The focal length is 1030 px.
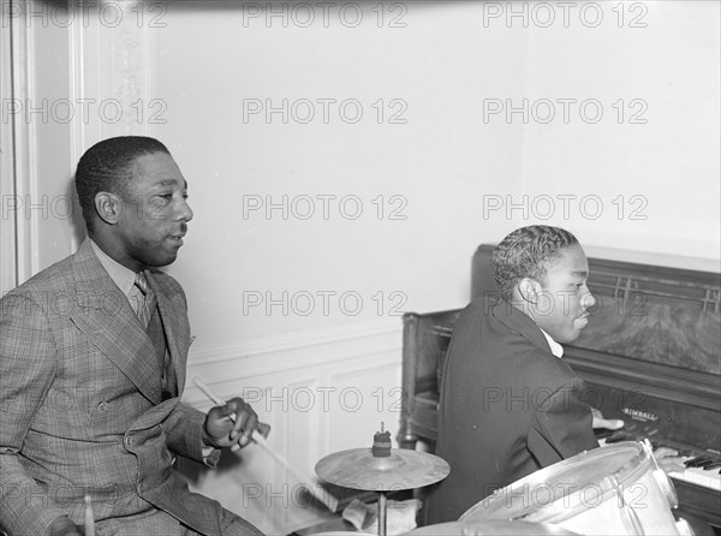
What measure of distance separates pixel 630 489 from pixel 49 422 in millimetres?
1541

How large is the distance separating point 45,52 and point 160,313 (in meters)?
1.08

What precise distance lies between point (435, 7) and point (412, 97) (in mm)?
416

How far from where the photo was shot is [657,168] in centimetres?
462

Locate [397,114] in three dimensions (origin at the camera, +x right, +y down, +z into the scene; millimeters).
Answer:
(164, -684, 4621)

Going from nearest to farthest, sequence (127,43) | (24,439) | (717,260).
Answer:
(24,439) → (127,43) → (717,260)

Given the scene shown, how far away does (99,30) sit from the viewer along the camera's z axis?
3584 mm

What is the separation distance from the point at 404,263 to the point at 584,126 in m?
1.07

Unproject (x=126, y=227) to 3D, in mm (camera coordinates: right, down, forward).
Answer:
(-670, -115, 2965)

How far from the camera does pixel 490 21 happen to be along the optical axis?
4879 millimetres

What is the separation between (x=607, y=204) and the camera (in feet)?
15.8

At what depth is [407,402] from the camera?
188 inches

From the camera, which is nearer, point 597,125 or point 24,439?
point 24,439

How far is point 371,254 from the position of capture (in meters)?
4.64

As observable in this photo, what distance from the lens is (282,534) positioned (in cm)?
446

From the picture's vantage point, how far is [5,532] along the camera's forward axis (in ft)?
9.22

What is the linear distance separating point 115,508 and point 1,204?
131cm

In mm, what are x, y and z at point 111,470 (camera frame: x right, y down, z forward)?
(-697, 566, 2891)

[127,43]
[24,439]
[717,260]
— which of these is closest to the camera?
[24,439]

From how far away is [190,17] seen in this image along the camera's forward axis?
12.8 ft

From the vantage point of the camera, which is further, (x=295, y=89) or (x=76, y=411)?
(x=295, y=89)

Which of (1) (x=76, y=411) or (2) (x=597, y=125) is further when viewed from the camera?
(2) (x=597, y=125)

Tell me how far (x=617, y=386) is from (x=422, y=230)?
1.22 meters
